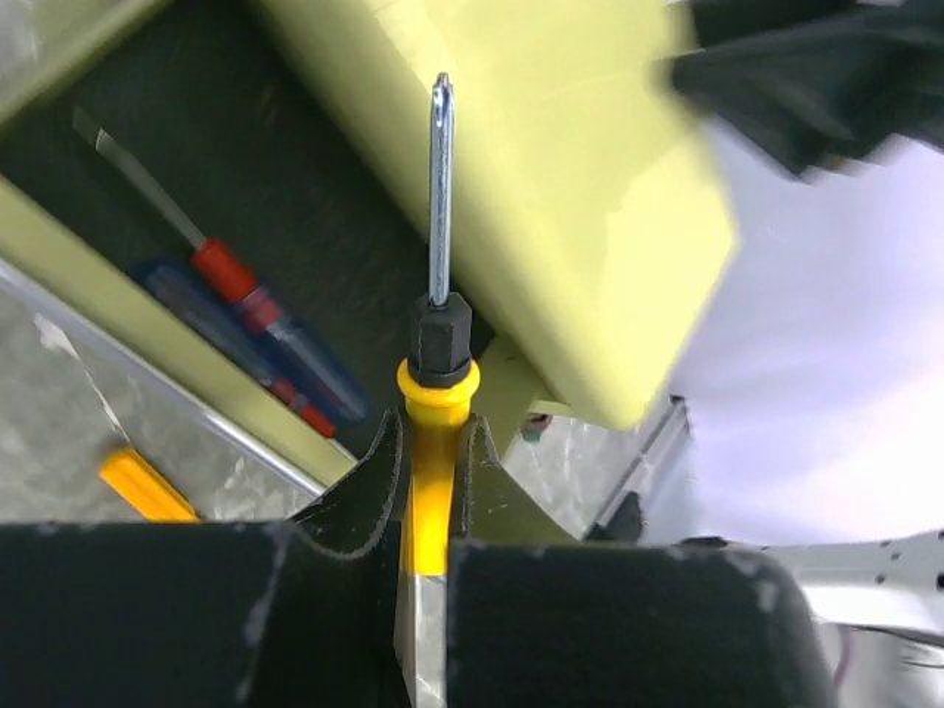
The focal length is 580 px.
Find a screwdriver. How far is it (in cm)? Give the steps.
Pixel: (322, 382)
Edges: (203, 277), (232, 252)
Apparent span = sqrt((232 - 203)^2 + (277 - 252)^2) = 38 px
Physical span: about 1.5 cm
Depth = focal length * physical span / apparent span = 580 * 1.5 / 38 = 22.9 cm
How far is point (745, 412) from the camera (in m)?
0.795
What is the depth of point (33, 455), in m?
0.249
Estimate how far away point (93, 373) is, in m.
0.265
